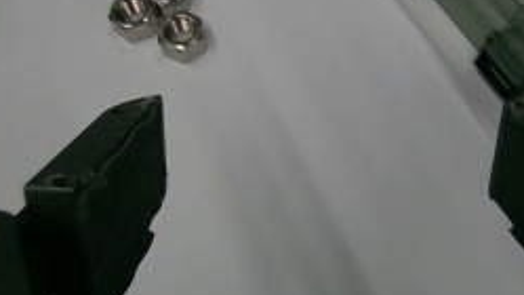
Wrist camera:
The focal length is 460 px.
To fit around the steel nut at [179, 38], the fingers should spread 22 millimeters.
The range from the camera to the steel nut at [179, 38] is 223 millimeters.
